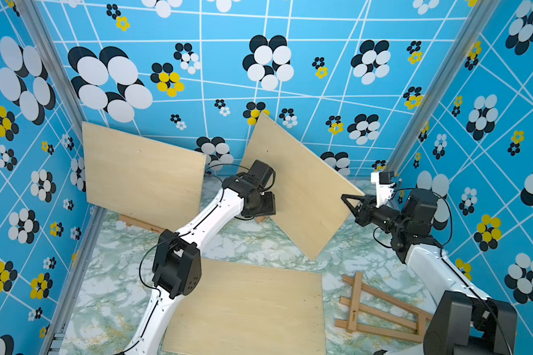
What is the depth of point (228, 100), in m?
1.007
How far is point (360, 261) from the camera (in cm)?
98.3
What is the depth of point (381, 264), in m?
0.973
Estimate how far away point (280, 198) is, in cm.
99.1
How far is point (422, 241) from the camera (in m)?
0.633
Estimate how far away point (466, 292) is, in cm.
47.0
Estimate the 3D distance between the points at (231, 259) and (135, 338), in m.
0.422
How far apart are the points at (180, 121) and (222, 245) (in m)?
0.477
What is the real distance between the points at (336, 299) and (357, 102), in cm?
66.4
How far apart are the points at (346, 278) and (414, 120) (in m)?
0.606
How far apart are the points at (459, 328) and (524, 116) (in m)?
0.582
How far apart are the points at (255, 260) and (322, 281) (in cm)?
22.6
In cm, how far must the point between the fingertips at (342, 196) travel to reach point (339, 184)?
3.9
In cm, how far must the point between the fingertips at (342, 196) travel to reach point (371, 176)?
10.7
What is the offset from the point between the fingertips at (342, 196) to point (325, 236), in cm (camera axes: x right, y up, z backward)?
-3.2, -12.1, -5.8
